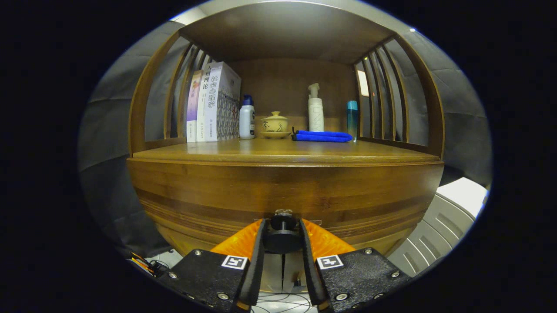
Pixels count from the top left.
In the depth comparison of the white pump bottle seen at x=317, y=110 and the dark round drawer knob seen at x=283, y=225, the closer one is the dark round drawer knob.
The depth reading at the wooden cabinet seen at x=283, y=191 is 0.14 m.
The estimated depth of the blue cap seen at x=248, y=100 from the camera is 0.34 m.
